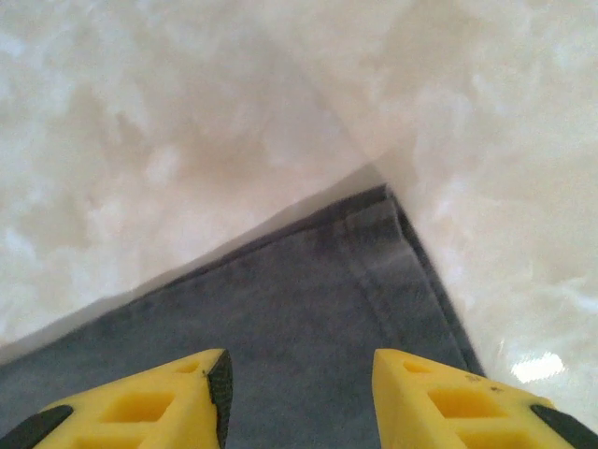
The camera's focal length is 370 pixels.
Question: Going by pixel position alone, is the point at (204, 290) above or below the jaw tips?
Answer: above

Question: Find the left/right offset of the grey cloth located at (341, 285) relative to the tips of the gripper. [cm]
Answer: right 1.6

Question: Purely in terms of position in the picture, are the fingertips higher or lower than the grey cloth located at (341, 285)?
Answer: lower

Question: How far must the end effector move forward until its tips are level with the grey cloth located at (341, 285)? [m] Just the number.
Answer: 0.049

